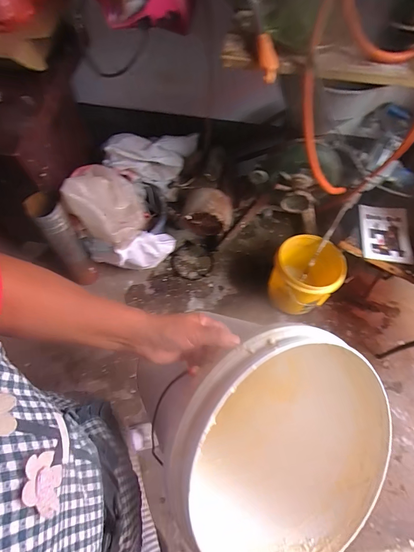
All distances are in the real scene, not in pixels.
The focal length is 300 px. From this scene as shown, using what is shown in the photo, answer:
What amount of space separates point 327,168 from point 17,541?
3.250ft

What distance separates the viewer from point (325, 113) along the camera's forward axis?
726mm

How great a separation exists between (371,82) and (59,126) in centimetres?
95.3

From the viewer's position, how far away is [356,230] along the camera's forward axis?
125.8 cm

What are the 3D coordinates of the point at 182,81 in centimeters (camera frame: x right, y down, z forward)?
(-8.8, -68.2, 107.8)

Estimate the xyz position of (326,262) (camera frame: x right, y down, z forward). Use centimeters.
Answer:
(49.5, -5.3, 126.0)

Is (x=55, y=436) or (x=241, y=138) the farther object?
(x=241, y=138)

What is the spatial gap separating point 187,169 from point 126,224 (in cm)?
34.9

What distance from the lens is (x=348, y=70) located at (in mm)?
673

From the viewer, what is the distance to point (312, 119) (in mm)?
776

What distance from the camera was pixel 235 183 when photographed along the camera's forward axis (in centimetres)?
127.0

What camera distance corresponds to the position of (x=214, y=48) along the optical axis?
3.024 ft

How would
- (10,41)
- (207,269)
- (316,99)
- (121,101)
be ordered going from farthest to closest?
(207,269) > (121,101) > (10,41) > (316,99)

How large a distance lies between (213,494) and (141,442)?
649 millimetres

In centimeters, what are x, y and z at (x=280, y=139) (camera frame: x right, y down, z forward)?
(29.1, -54.0, 122.1)

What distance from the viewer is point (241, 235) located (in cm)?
157.5

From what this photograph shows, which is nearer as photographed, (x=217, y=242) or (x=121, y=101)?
(x=121, y=101)

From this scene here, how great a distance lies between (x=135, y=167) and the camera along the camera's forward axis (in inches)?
48.86

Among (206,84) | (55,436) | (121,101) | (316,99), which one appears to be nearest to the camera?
(55,436)

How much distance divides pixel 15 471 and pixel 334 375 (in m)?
0.480

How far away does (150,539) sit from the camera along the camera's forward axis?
0.581 metres

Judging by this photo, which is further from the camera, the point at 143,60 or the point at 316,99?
the point at 143,60

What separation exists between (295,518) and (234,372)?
0.310 meters
